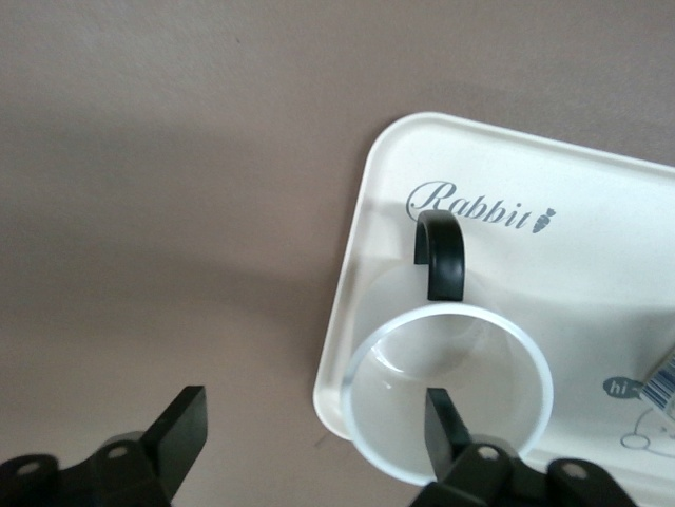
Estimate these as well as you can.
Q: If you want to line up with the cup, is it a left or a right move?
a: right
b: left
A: a
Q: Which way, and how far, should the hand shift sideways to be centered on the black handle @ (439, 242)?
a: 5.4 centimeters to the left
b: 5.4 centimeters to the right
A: b
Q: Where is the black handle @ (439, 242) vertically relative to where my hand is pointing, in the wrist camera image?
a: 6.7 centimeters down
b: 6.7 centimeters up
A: b
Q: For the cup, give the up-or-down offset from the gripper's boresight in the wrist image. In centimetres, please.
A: 0.7 centimeters up
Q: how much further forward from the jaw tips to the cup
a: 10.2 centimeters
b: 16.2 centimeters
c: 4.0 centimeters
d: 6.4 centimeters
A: a
